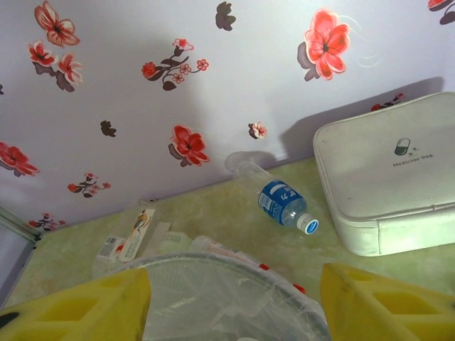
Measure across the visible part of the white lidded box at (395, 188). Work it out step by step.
Actual size: about 24.4 cm
Endpoints: (381, 109), (407, 251)
Size in the image = sqrt((407 - 381)^2 + (251 - 109)^2) = 144 px
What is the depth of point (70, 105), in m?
0.553
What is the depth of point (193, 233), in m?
0.594
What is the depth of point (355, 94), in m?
0.531
